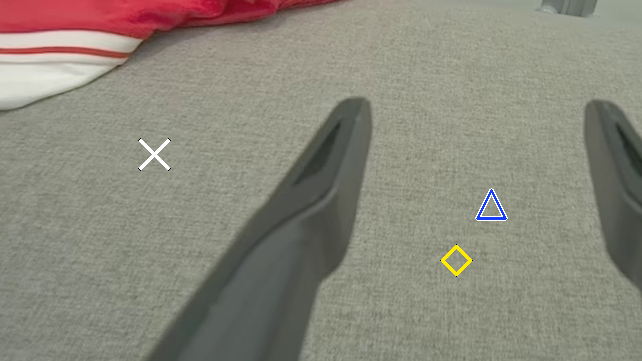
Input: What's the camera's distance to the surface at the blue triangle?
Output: 9.5 inches
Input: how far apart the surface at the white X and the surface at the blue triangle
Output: 6.3 inches
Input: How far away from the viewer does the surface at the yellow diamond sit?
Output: 8.8 inches
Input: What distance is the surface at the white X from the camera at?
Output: 11.0 inches
